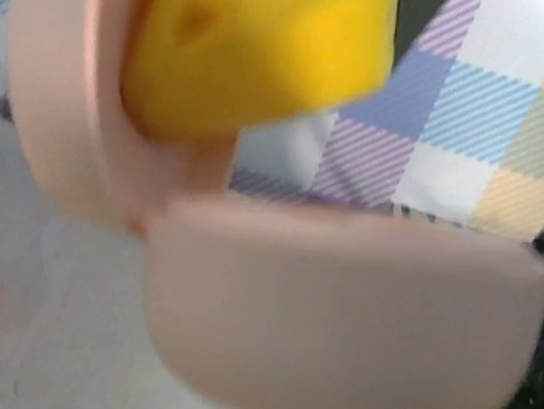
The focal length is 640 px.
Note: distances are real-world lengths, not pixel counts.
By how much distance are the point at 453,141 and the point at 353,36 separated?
2.055 ft

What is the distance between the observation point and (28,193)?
531mm

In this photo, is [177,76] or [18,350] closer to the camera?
[177,76]

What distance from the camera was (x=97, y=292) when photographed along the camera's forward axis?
17.89 inches

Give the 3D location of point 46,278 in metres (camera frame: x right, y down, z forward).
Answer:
(-0.162, 0.053, 0.450)

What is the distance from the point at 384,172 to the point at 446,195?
7.2 centimetres

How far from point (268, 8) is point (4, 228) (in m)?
0.460

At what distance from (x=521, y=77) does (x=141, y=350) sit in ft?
1.485

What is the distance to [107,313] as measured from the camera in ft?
1.440

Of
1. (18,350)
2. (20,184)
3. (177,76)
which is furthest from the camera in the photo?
(20,184)

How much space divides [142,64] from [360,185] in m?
0.641

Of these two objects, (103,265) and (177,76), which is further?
(103,265)

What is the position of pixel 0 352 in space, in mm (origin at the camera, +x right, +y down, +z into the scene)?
(-168, 91, 381)

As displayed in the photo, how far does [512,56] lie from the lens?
2.079 ft

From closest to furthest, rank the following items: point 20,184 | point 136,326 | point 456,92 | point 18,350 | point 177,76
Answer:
point 177,76 < point 18,350 < point 136,326 < point 20,184 < point 456,92

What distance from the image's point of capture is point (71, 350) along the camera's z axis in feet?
1.311

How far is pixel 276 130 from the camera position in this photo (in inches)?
27.14

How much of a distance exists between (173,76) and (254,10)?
1.2 centimetres

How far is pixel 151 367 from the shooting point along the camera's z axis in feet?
1.342

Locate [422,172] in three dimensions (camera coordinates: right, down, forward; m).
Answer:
(0.159, -0.033, 0.697)

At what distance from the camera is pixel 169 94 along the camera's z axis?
0.080 m

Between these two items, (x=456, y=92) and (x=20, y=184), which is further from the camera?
(x=456, y=92)

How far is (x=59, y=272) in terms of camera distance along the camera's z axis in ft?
1.507
